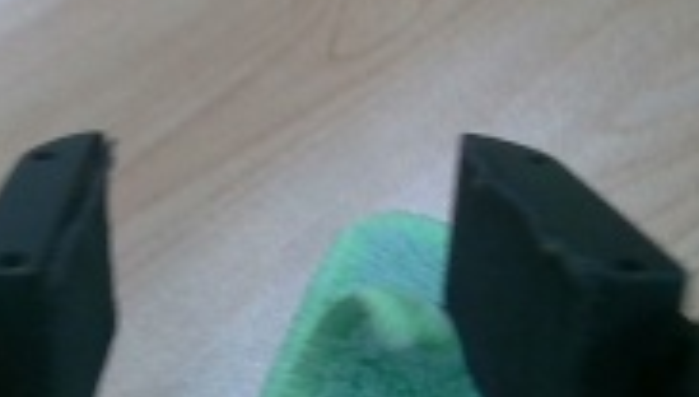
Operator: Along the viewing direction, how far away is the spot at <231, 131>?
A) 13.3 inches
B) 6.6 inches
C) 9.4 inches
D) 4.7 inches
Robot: B
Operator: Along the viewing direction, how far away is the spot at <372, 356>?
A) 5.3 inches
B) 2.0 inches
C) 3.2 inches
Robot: A
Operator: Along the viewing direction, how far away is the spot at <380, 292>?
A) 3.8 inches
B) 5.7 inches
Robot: B
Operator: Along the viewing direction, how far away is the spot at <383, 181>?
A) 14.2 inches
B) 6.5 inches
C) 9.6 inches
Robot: B
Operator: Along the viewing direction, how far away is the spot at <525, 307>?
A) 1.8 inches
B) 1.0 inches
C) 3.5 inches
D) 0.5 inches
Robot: C
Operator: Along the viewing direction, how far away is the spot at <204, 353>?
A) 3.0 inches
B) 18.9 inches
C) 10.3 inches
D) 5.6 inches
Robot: D
